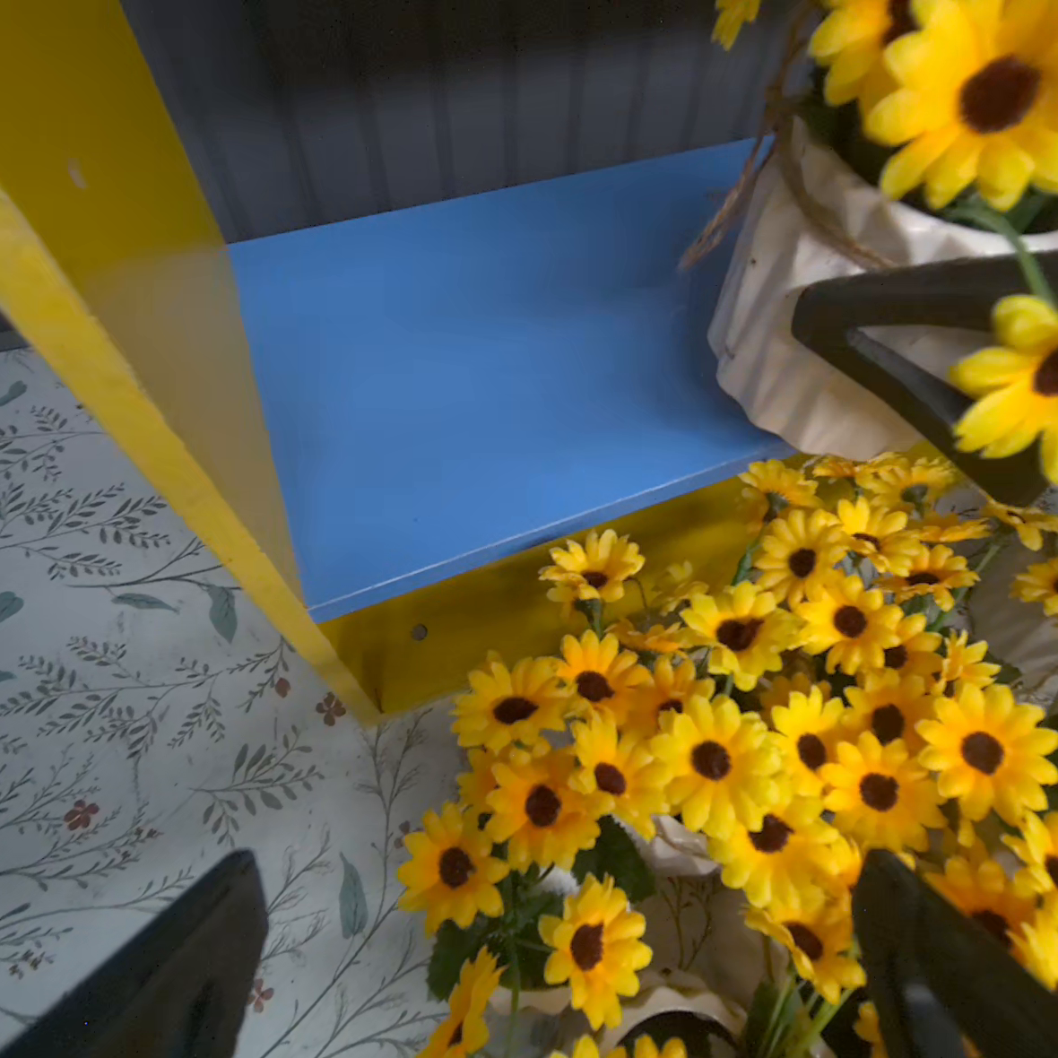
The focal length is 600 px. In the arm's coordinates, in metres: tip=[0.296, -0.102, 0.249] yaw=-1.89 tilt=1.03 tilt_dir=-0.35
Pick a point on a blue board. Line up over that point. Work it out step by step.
Blue board: pixel (481, 356)
Going straight down, the gripper lands at: (538, 912)
Offset right in the picture ≈ -0.030 m
Offset up in the picture ≈ 0.205 m
Picture right, in the arm's axes = (cos(yaw), sin(yaw)) = (cos(-1.89), sin(-1.89)) = (-0.314, -0.949)
Picture up, in the arm's axes = (-sin(yaw), cos(yaw)) = (0.949, -0.314)
Move = offset right × picture right + offset up × picture up = -0.030 × (-0.314, -0.949) + 0.205 × (0.949, -0.314) = (0.204, -0.036) m
New position = tip + move = (0.296, -0.102) + (0.204, -0.036) = (0.500, -0.138) m
Length of the move = √(0.204² + (-0.036)²) = 0.207 m
Lined up before the move (within 0.02 m)? 0.207 ≥ 0.02, so no
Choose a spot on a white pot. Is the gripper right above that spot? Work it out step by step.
White pot: pixel (785, 386)
Going straight down, the gripper lands at: (538, 912)
Offset right in the picture ≈ 0.081 m
Offset up in the picture ≈ 0.144 m
Picture right, in the arm's axes = (cos(yaw), sin(yaw)) = (cos(-1.89), sin(-1.89)) = (-0.314, -0.949)
Picture up, in the arm's axes = (-sin(yaw), cos(yaw)) = (0.949, -0.314)
Move = offset right × picture right + offset up × picture up = 0.081 × (-0.314, -0.949) + 0.144 × (0.949, -0.314) = (0.111, -0.122) m
New position = tip + move = (0.296, -0.102) + (0.111, -0.122) = (0.407, -0.224) m
Length of the move = √(0.111² + (-0.122)²) = 0.165 m
Lined up (within 0.02 m)? 0.165 ≥ 0.02, so no
